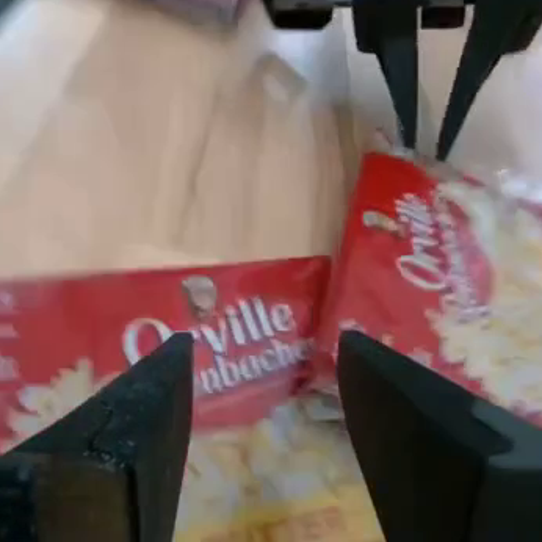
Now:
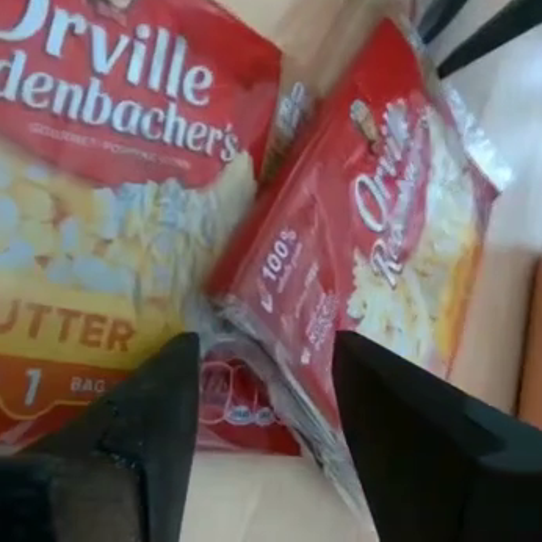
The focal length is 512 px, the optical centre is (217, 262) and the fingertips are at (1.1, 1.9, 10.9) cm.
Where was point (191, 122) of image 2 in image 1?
[292, 343]
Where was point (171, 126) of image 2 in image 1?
[281, 353]
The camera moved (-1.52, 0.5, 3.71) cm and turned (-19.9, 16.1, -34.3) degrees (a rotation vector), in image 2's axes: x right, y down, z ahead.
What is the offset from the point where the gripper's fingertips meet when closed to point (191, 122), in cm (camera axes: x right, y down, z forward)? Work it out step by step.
In image 1: (292, 343)
Lens distortion: small
Corrected for the turn = (292, 343) rotated by (19.9, -16.1, 34.3) degrees = (148, 158)
Parallax in x = 148 - 191 = -43 px
Pixels from centre = 148 - 217 = -69 px
Depth = (focal length · move right - pixels from centre · move ahead) / parallax = (512 · (-1.52) - (-69) · 3.71) / (-43) = (-778.24 - (-255.99)) / (-43) = -522.25 / (-43) = 12.1 cm
Right of the camera = (x - centre x) · depth / focal length = (191 - 217) · 12.1 / 512 = -0.6 cm
Down from the camera = (y - centre y) · depth / focal length = (122 - 262) · 12.1 / 512 = -3.3 cm
Offset = (right, down, depth) - fingertips = (-0.6, -3.3, 12.1) - (1.1, 1.9, 10.9) = (-1.7, -5.2, 1.2) cm
Is that point where the fingertips would close? no
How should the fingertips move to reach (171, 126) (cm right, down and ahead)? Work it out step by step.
In image 1: (281, 353)
Lens distortion: small
Corrected for the turn = (281, 353) rotated by (19.9, -16.1, 34.3) degrees = (133, 160)
Parallax in x = 133 - 171 = -38 px
Pixels from centre = 133 - 217 = -84 px
Depth = (focal length · move right - pixels from centre · move ahead) / parallax = (512 · (-1.52) - (-84) · 3.71) / (-38) = (-778.24 - (-311.64)) / (-38) = -466.6 / (-38) = 12.3 cm
Right of the camera = (x - centre x) · depth / focal length = (171 - 217) · 12.3 / 512 = -1.1 cm
Down from the camera = (y - centre y) · depth / focal length = (126 - 262) · 12.3 / 512 = -3.3 cm
Offset = (right, down, depth) - fingertips = (-1.1, -3.3, 12.3) - (1.1, 1.9, 10.9) = (-2.2, -5.2, 1.4) cm
Is that point where the fingertips would close? no
